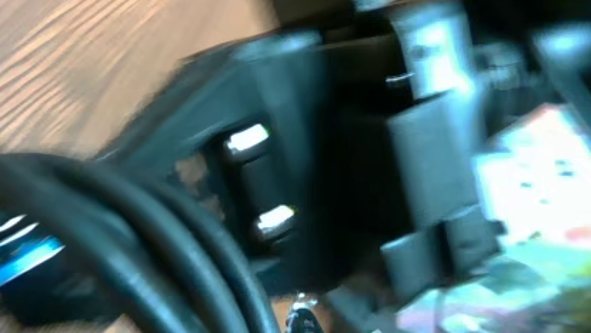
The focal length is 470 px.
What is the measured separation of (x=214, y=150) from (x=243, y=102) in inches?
0.55

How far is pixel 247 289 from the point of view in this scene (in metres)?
0.070

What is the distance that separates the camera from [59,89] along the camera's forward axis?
39.3 cm

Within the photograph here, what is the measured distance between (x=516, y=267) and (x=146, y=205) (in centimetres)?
146.2

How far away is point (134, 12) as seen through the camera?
20.29 inches

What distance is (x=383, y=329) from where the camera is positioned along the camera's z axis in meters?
0.453

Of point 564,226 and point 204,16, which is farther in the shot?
point 564,226

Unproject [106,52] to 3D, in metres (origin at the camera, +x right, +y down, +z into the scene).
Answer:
(-0.187, -0.113, 0.452)

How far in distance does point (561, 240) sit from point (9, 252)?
1393 millimetres

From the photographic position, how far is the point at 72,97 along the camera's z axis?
0.397 m

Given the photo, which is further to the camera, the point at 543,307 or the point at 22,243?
the point at 543,307

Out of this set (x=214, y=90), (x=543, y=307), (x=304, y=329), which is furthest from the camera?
(x=543, y=307)

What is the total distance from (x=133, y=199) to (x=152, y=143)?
3.7cm

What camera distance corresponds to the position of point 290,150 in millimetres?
114

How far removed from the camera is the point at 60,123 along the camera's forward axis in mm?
376

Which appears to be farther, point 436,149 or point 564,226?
point 564,226

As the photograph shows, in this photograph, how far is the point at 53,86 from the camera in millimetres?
390

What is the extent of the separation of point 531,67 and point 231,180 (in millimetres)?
99

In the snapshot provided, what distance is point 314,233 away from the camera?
0.396 ft

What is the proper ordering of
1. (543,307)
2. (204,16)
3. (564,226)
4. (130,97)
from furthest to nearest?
(543,307) → (564,226) → (204,16) → (130,97)

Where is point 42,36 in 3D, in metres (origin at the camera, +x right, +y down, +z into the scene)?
(-0.230, -0.118, 0.411)

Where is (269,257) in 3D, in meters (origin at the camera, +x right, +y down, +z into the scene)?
(-0.007, 0.023, 0.118)

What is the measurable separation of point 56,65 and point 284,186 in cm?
37.0
